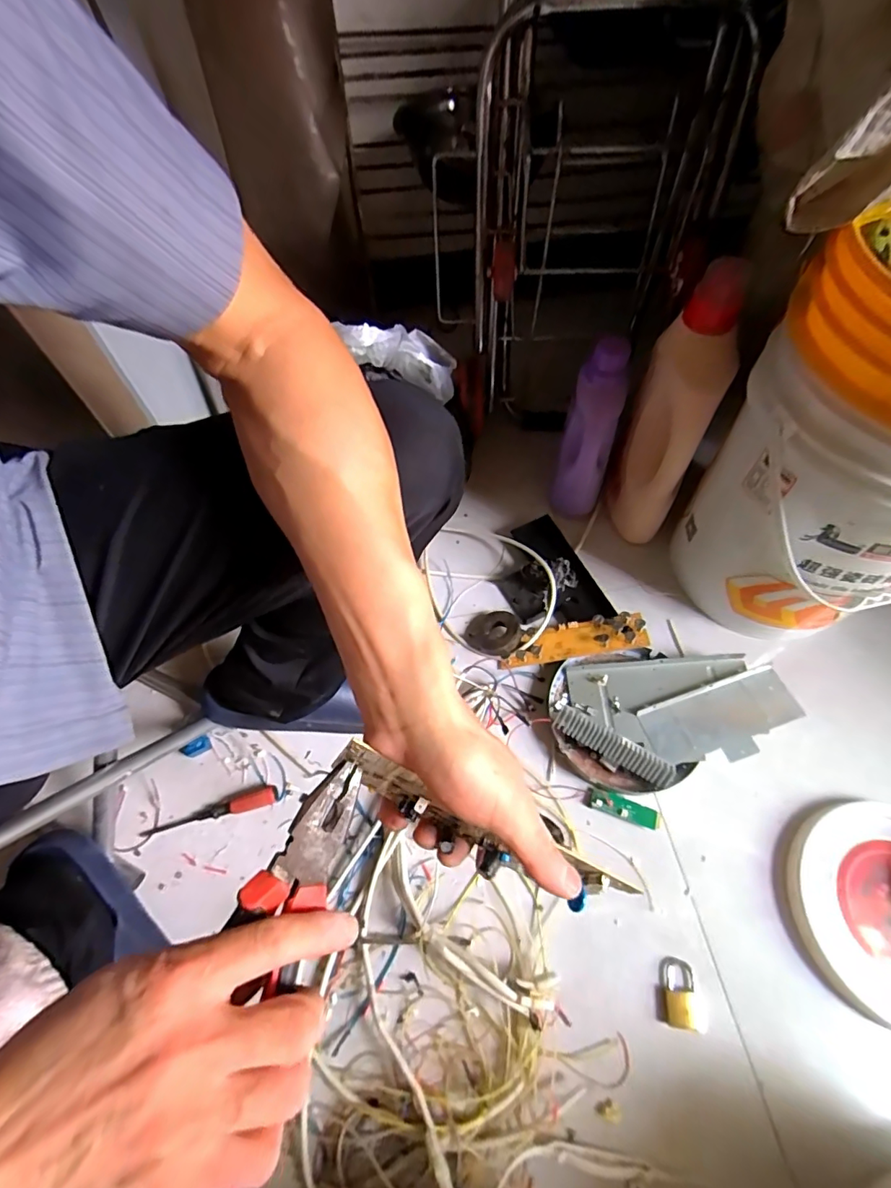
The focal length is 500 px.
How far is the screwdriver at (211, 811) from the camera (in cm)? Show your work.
Edge pixels: (141, 833), (279, 797)
Actual size parallel to the image plane ~ 17.8 cm
Apparent size = sqrt((279 - 141)**2 + (833 - 797)**2) = 143 px
Depth = focal length * actual size / apparent size = 500 * 17.8 / 143 = 62.2 cm
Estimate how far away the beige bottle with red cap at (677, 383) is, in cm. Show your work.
Edge pixels: (747, 261), (615, 531)
Actual size parallel to the image plane ~ 40.5 cm
Apparent size = sqrt((747 - 615)**2 + (531 - 261)**2) = 301 px
Depth = focal length * actual size / apparent size = 500 * 40.5 / 301 = 67.3 cm
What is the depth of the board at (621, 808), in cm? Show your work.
Edge pixels: (585, 793), (658, 822)
Actual size parallel to the image plane ~ 9.7 cm
Apparent size = sqrt((658 - 585)**2 + (822 - 793)**2) = 79 px
Depth = focal length * actual size / apparent size = 500 * 9.7 / 79 = 61.4 cm
